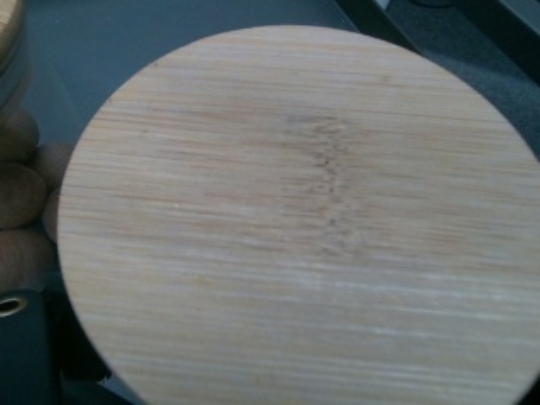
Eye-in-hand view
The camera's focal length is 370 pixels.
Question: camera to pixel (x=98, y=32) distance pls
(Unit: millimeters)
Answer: 189 mm from the camera.

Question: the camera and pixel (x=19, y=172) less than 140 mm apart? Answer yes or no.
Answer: yes

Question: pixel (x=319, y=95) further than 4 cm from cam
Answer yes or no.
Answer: yes

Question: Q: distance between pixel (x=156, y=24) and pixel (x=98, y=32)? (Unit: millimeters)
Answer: Around 31 mm.

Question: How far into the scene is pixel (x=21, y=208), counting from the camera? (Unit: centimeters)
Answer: Maybe 10.7 cm.

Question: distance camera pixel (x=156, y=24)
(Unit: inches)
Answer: The depth is 7.7 in.

